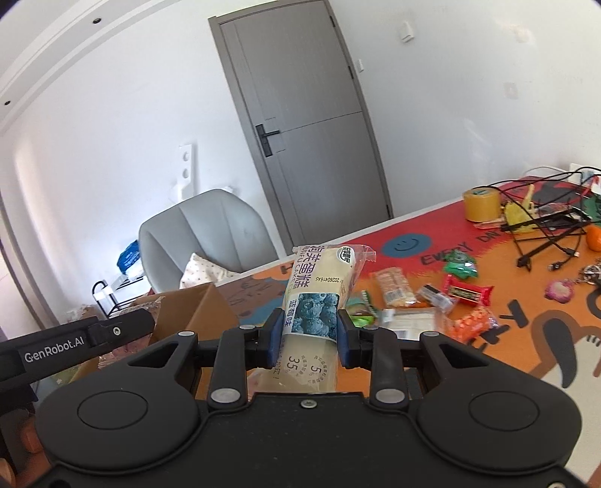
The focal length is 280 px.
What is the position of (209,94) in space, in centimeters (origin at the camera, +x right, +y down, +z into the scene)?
(-65.4, -101.5, 158.2)

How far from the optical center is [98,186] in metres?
1.65

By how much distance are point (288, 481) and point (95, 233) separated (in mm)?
2420

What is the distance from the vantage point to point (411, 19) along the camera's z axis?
2.693ft

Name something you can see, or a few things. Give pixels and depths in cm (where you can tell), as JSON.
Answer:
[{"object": "orange packet", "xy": [471, 325], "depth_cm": 23.8}, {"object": "yellow tape roll", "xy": [481, 205], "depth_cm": 44.2}, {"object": "box", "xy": [195, 312]}, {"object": "green packet", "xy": [460, 267], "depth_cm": 32.0}, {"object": "long blueberry cake pack", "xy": [317, 300], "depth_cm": 13.4}, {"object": "orange mat", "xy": [526, 338], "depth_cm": 21.1}]

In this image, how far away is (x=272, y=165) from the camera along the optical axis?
1.81 metres

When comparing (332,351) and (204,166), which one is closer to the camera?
(332,351)

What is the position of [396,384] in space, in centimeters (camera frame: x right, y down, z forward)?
(2.2, 3.4, 6.1)

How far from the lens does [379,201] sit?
2.02m

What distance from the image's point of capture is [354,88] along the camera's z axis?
170.4cm

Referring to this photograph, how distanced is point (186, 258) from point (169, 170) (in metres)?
1.14

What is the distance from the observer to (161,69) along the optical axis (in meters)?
1.45

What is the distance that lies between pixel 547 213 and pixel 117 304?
2640 mm

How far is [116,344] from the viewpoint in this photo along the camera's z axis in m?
0.11

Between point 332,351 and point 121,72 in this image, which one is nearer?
point 332,351

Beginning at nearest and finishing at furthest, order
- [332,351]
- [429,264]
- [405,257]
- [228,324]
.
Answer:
[332,351] → [228,324] → [429,264] → [405,257]

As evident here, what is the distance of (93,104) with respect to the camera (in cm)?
141.8

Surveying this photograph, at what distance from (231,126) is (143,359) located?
6.134 feet
